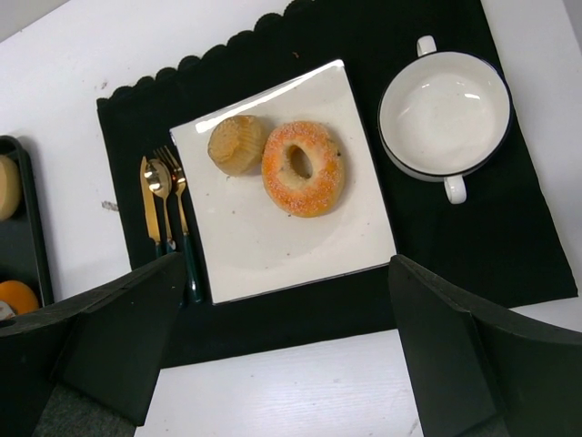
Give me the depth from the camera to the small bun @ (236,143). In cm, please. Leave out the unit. 35.8
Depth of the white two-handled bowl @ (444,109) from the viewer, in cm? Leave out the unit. 33.7
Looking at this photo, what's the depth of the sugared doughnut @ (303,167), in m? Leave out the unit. 0.363
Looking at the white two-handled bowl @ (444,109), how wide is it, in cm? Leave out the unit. 10.7
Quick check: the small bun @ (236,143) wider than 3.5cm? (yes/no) yes
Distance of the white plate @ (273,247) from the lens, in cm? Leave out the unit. 39.0
